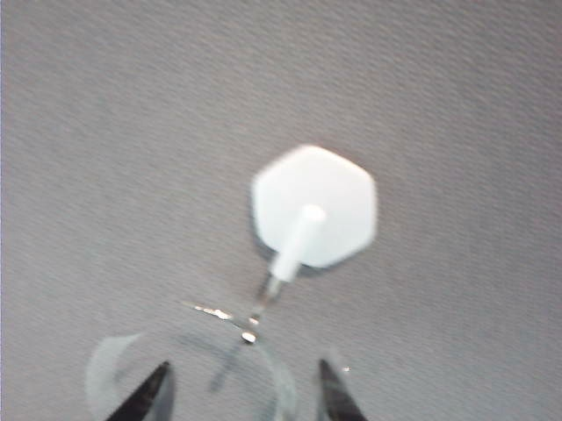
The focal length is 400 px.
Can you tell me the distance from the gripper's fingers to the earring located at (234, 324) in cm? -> ~2.9 cm
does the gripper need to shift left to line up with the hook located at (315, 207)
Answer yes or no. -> no
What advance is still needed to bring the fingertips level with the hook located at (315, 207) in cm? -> ~2.7 cm
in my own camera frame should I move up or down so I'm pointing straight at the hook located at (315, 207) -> up
